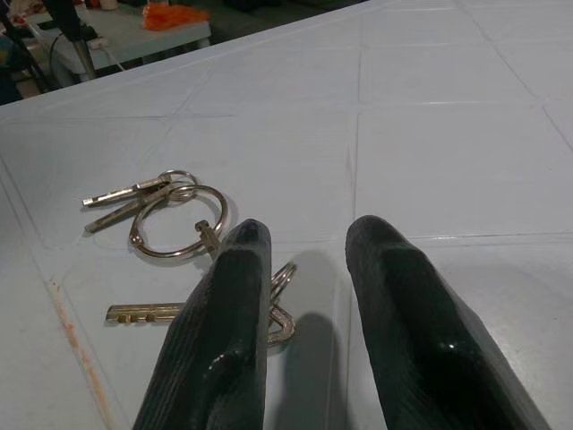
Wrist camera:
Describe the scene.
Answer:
Two dark gripper fingers reach over a white surface marked with grid lines. Metal keys and a ring lie on the left, partly hidden by one finger. Another table with an orange item on it is in the background.
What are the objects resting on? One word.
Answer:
Table
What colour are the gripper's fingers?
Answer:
The gripper's fingers are black.
The keys at (169, 216) or point (456, 32): which one is nearer the camera?
Answer:
the keys at (169, 216)
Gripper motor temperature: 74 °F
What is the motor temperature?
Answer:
The gripper motor temperature is 74 °F.
Is point (455, 172) more in the foreground than point (509, 90)? Reply YES or NO.
Answer:
YES
